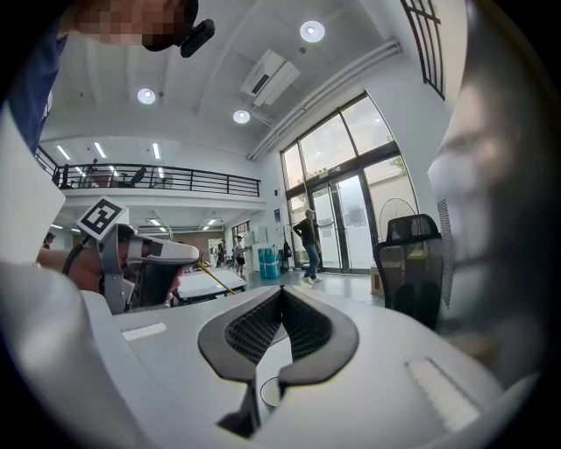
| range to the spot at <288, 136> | 164in |
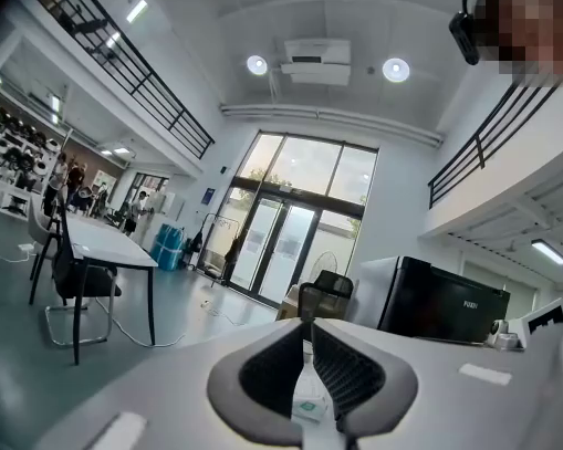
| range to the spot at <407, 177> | 118in |
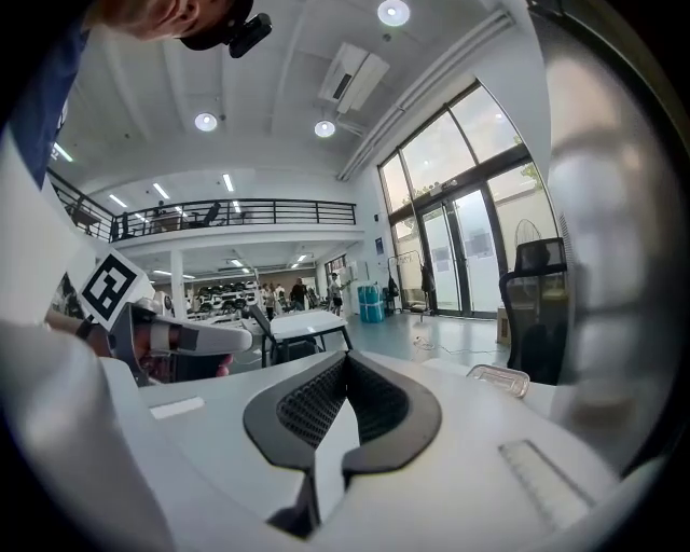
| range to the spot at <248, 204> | 160in |
